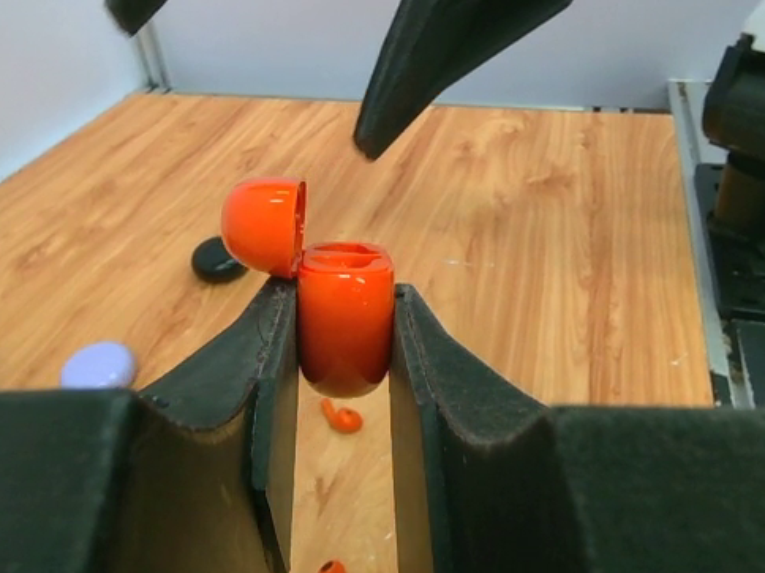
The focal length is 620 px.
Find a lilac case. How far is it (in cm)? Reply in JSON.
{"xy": [98, 365], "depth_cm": 41.3}
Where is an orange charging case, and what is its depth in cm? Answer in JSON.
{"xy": [346, 311], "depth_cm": 11.8}
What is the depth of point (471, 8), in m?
0.150
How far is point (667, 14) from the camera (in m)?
0.693
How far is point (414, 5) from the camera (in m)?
0.136
